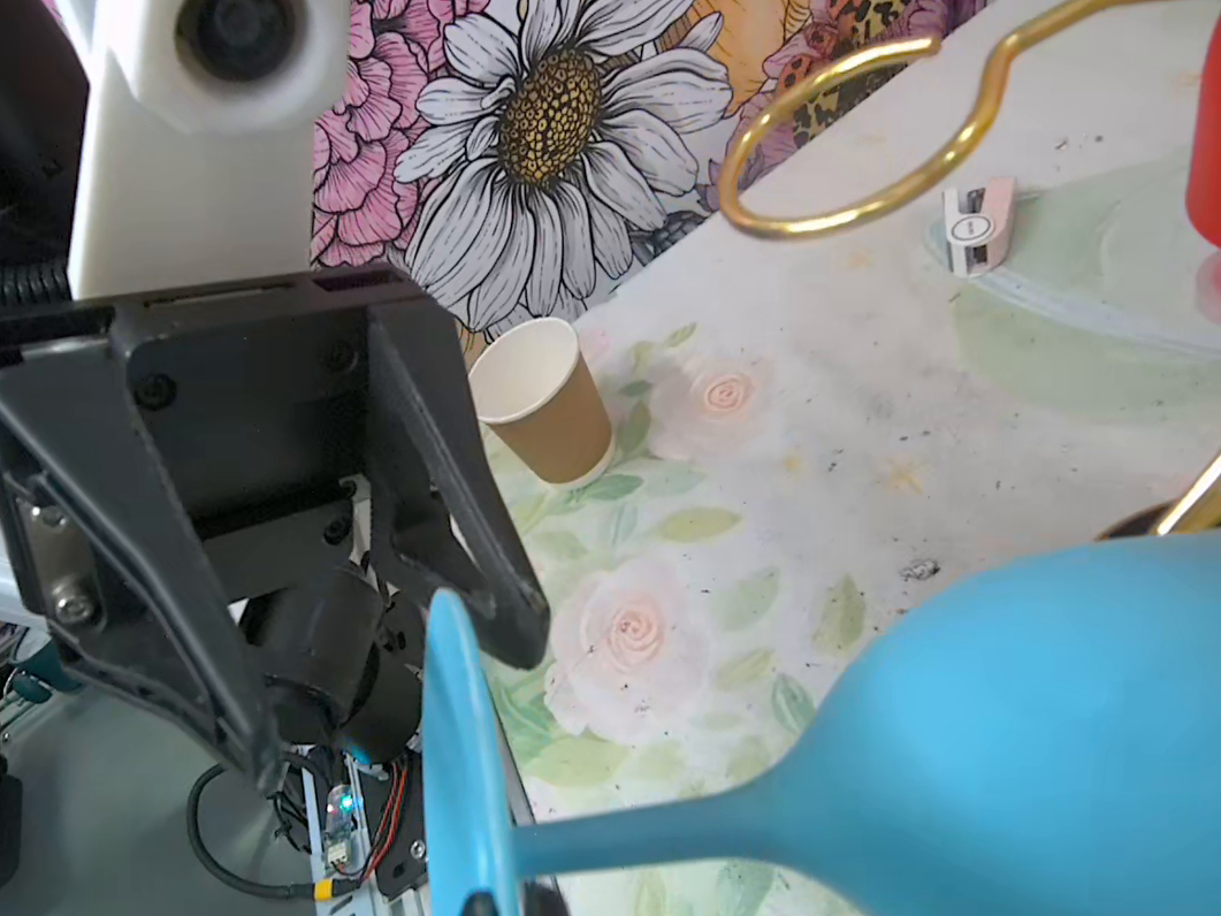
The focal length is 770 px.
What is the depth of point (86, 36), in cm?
13.1
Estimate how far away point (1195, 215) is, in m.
0.28
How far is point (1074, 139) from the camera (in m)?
0.51
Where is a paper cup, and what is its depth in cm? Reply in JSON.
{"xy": [539, 405], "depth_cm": 49.4}
